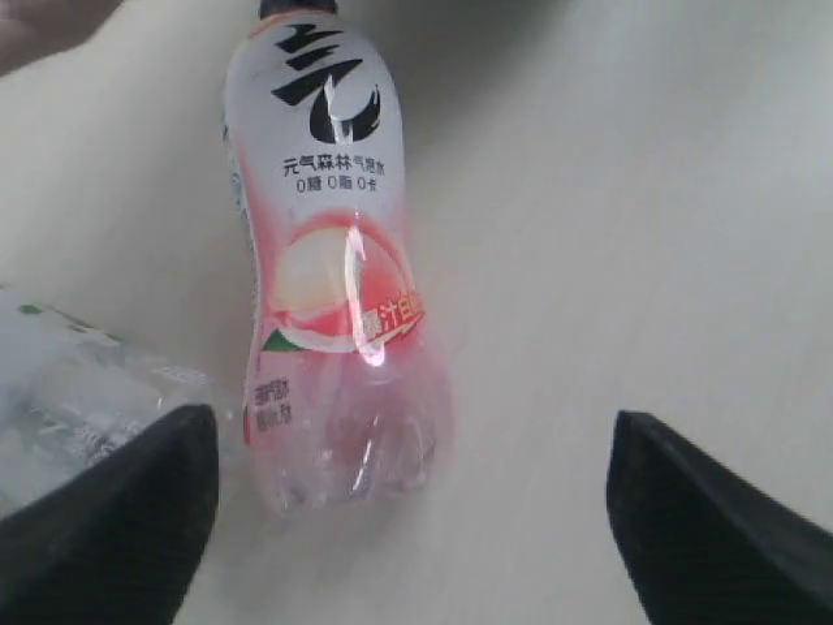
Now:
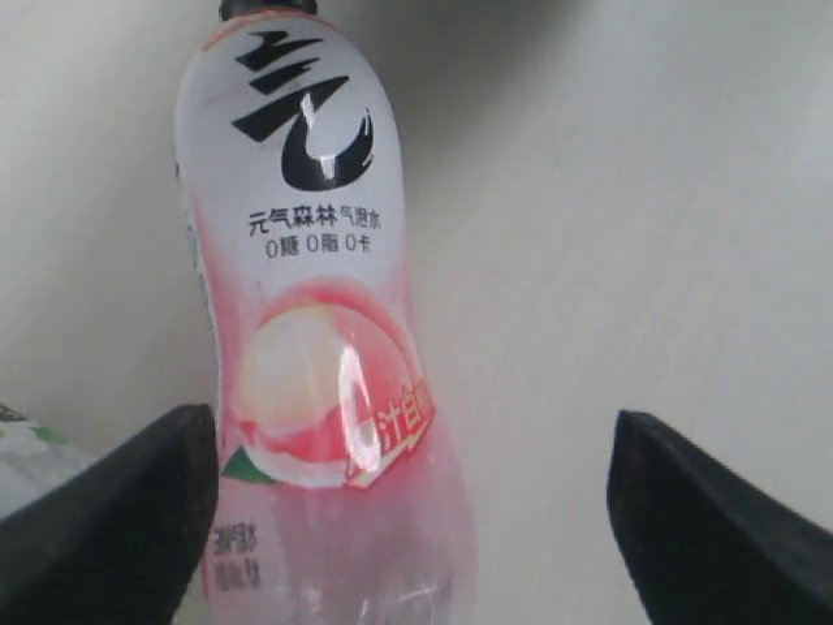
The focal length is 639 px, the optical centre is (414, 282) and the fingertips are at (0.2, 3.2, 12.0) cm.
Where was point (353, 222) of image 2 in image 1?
[363, 168]
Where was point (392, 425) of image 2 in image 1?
[390, 315]
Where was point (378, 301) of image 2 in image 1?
[382, 229]
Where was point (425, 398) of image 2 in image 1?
[416, 302]
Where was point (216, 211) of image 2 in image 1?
[258, 158]
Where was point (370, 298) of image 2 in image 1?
[376, 226]
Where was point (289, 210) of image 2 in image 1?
[315, 157]
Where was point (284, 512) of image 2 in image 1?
[309, 369]
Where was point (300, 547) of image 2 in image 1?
[321, 393]
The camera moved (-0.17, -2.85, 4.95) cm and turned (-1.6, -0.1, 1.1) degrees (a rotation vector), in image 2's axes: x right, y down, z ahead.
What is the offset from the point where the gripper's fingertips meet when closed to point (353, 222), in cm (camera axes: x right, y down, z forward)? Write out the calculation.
Same point in image 1: (363, 168)
Lens distortion: small
With the camera's turn undone = (363, 168) rotated by (1.6, 0.1, -1.1) degrees = (361, 151)
Shift in y = 151 - 222 = -71 px
Pixels from centre = 151 - 282 = -131 px
Depth = (focal length * move down - pixels from centre * move ahead) / shift = (639 * (-2.85) - (-131) * 4.95) / (-71) = (-1821.15 - (-648.45)) / (-71) = -1172.7 / (-71) = 16.5 cm
Right of the camera = (x - centre x) * depth / focal length = (353 - 414) * 16.5 / 639 = -1.6 cm
Down from the camera = (y - centre y) * depth / focal length = (222 - 282) * 16.5 / 639 = -1.5 cm
From the fingertips = (right, down, depth) - fingertips = (-1.6, -1.5, 16.5) - (0.2, 3.2, 12.0) = (-1.8, -4.7, 4.5) cm
Would closing now pinch that exact spot? no
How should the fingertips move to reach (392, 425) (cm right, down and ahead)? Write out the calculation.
Same point in image 1: (390, 315)
Lens distortion: small
With the camera's turn undone = (390, 315) rotated by (1.6, 0.1, -1.1) degrees = (392, 298)
Shift in y = 298 - 425 = -127 px
Pixels from centre = 298 - 282 = 16 px
Depth = (focal length * move down - pixels from centre * move ahead) / shift = (639 * (-2.85) - 16 * 4.95) / (-127) = (-1821.15 - 79.2) / (-127) = -1900.35 / (-127) = 15.0 cm
Right of the camera = (x - centre x) * depth / focal length = (392 - 414) * 15.0 / 639 = -0.5 cm
Down from the camera = (y - centre y) * depth / focal length = (425 - 282) * 15.0 / 639 = 3.4 cm
From the fingertips = (right, down, depth) - fingertips = (-0.5, 3.4, 15.0) - (0.2, 3.2, 12.0) = (-0.7, 0.2, 3.0) cm
Would closing now pinch that exact spot? no
